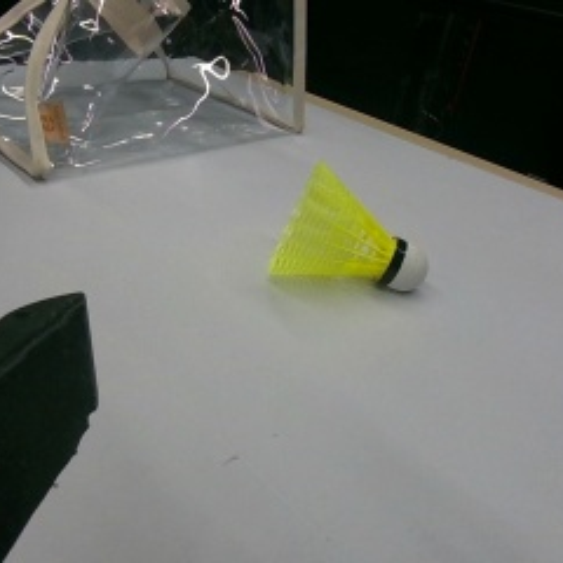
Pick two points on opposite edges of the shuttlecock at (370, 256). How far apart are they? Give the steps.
Real span ≈ 7.9 cm
Edge pixels: (290, 216), (420, 282)
Span in pixels = √((420 - 290)² + (282 - 216)²) = 146 px
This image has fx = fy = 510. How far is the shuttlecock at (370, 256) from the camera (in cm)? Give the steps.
Distance from the camera = focal length × real span / span in pixels = 510 × 7.9 / 146 = 27.6 cm
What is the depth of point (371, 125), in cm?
55.3
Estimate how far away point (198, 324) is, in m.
0.24
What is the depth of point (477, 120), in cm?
186.8
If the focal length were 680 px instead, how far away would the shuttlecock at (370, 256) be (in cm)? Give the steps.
Distance from the camera = focal length × real span / span in pixels = 680 × 7.9 / 146 = 36.8 cm
